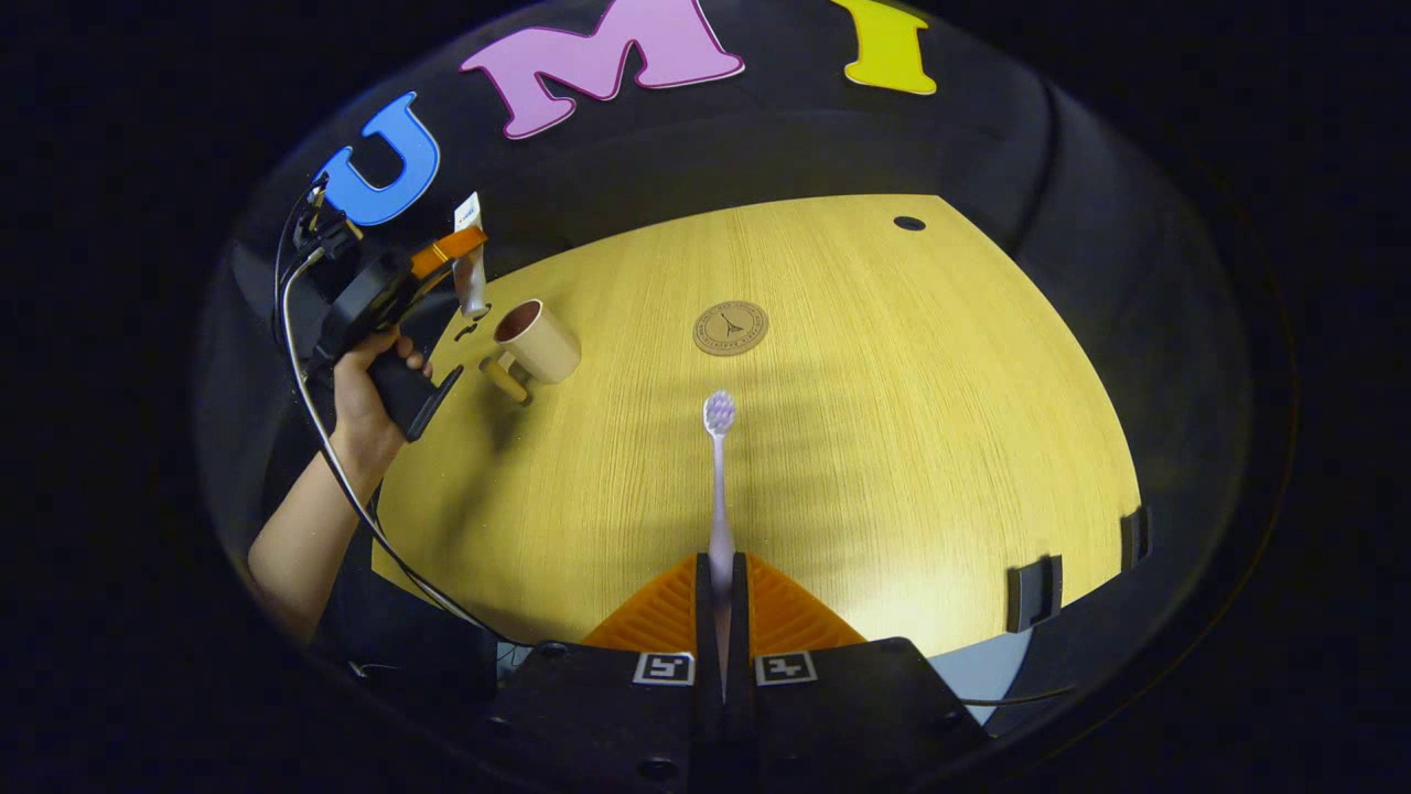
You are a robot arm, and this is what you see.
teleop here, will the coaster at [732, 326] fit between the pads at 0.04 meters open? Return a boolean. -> false
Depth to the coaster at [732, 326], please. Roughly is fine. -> roughly 0.40 meters
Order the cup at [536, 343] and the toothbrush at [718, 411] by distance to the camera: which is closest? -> the toothbrush
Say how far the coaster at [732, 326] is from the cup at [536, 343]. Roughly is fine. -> roughly 0.23 meters
